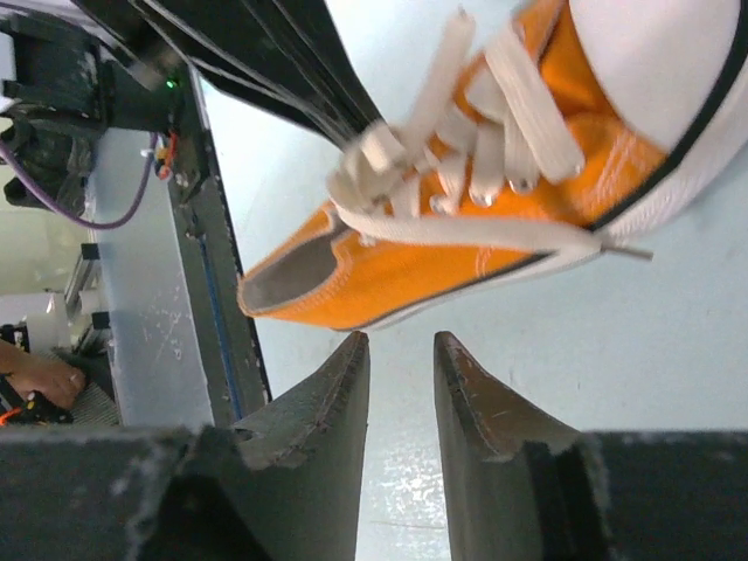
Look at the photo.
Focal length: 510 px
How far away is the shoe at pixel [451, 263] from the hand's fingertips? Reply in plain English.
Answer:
6.2 centimetres from the fingertips.
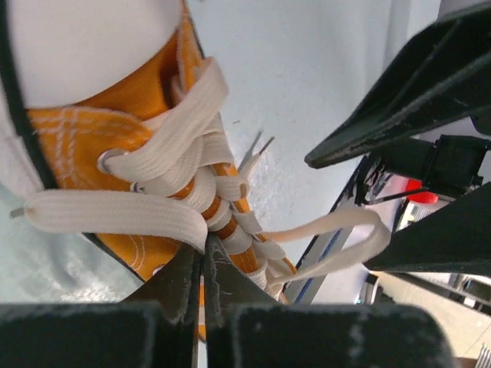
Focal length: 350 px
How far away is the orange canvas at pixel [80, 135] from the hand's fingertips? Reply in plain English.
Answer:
7.3 centimetres from the fingertips.
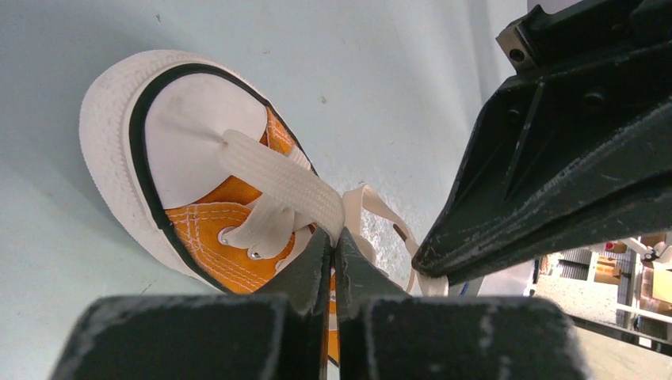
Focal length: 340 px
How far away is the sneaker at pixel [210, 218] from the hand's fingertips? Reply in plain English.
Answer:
5.1 centimetres from the fingertips.
